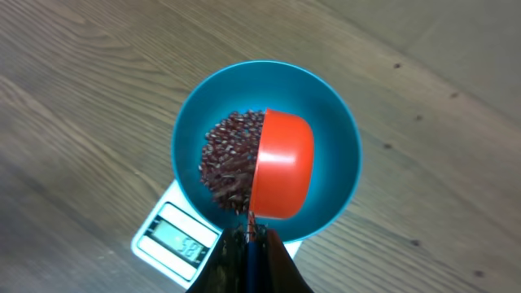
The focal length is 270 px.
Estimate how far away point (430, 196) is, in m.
0.344
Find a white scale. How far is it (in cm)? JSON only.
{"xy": [174, 241], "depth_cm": 27.5}
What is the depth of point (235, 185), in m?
0.271
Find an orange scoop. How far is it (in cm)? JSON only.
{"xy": [286, 145], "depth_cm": 13.0}
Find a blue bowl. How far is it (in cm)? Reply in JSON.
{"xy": [256, 85], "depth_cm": 27.5}
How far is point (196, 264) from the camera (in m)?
0.271
